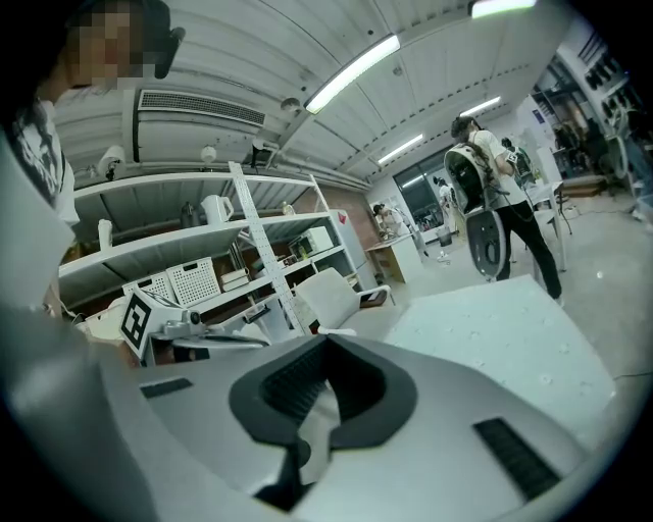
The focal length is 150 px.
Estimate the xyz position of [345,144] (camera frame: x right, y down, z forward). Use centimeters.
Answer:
(37.9, -233.6, 268.8)

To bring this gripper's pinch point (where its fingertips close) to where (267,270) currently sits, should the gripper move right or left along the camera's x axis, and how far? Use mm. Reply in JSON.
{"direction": "left", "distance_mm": 391}

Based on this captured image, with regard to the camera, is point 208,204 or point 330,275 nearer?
point 208,204

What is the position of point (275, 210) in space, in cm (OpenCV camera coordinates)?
(-69.8, -66.6, 200.3)

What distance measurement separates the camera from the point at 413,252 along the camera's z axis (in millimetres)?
2440

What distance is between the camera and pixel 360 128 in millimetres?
2343

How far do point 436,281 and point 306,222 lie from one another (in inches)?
77.29

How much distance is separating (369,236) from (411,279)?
2.024 m

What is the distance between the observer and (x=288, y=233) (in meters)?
1.862

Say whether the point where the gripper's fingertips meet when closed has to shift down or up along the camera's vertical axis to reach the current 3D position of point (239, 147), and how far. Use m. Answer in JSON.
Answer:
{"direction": "up", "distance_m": 1.353}

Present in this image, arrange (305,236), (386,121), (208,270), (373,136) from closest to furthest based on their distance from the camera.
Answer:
(208,270)
(305,236)
(386,121)
(373,136)

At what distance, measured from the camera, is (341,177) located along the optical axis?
10.856 feet

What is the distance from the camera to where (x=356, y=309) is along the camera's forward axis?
1.264 metres

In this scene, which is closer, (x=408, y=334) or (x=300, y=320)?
(x=408, y=334)

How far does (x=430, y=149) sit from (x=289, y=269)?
17.477 ft

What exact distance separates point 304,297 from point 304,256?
546 millimetres

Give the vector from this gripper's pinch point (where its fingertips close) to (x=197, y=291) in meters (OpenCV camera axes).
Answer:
(-0.661, 0.114, 0.541)

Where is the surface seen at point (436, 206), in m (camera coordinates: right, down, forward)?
(3.302, -1.582, 3.927)

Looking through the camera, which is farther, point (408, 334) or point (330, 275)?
point (330, 275)

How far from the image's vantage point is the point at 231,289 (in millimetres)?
784

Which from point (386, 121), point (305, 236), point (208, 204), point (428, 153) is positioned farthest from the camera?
point (428, 153)

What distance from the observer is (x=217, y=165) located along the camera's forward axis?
4.531 ft

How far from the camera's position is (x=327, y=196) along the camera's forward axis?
327.5 cm

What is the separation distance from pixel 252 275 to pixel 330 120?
2533mm

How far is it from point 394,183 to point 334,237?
3.801m

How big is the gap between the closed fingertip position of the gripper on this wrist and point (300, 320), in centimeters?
103.9

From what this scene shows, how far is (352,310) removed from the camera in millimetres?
1228
